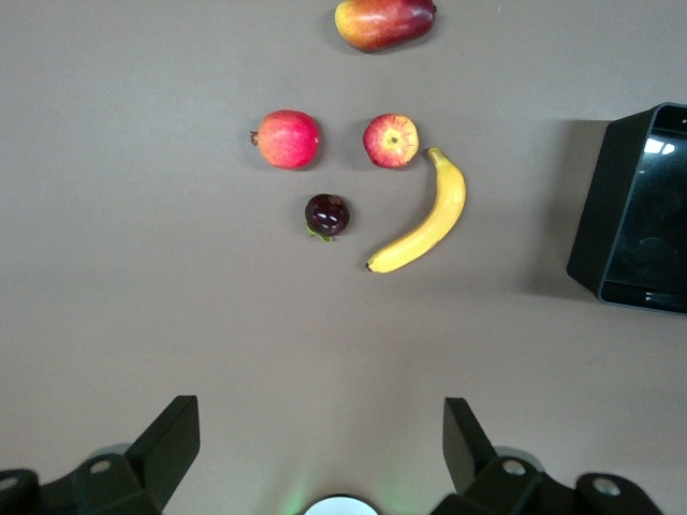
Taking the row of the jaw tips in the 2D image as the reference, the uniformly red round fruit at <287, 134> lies above it.
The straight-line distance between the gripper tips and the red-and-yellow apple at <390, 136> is 42 centimetres.
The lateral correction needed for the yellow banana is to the right.
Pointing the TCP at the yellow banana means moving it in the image up.
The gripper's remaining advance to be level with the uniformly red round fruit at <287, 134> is 37 centimetres.
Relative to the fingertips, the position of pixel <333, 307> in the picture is higher.
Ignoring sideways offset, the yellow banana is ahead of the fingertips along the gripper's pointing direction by 41 centimetres.
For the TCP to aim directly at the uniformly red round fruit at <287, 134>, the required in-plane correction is 6 centimetres left and 19 centimetres up.
